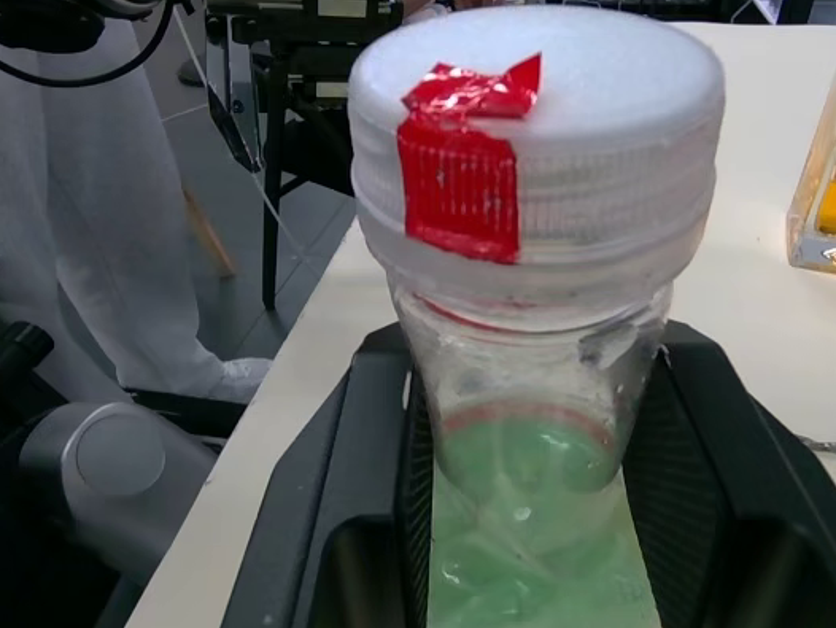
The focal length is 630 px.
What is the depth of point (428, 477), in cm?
7.2
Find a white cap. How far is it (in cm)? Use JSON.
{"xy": [628, 156], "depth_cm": 5.4}
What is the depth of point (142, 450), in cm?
41.5
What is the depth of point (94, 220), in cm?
84.2
